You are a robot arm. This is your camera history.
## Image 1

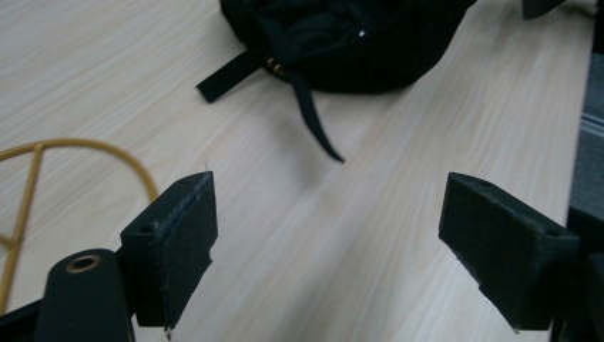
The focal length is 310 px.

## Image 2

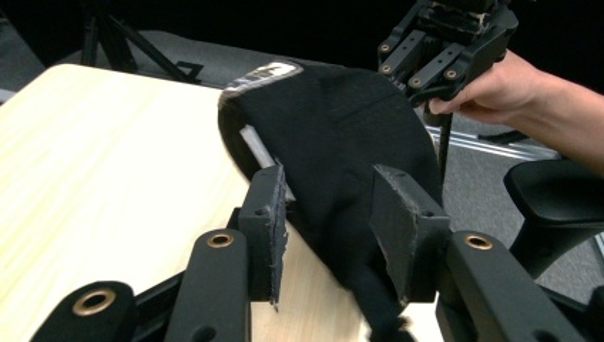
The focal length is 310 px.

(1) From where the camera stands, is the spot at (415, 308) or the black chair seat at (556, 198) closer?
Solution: the spot at (415, 308)
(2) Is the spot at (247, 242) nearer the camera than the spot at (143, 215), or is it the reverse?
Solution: the spot at (247, 242)
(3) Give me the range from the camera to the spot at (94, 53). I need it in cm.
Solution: 132.5 cm
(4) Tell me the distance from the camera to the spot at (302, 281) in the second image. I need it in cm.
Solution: 30.5 cm
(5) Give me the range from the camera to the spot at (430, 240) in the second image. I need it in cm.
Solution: 7.4 cm
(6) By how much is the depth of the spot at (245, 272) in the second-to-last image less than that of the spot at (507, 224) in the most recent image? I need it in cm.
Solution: 100.2 cm
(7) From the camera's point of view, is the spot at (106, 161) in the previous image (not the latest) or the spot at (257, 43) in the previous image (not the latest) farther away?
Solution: the spot at (257, 43) in the previous image (not the latest)
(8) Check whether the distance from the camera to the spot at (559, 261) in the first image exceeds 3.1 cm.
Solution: yes
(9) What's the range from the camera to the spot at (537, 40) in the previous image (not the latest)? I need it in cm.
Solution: 29.8 cm
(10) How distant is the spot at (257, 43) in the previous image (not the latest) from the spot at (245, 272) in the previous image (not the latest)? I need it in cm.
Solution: 17.7 cm
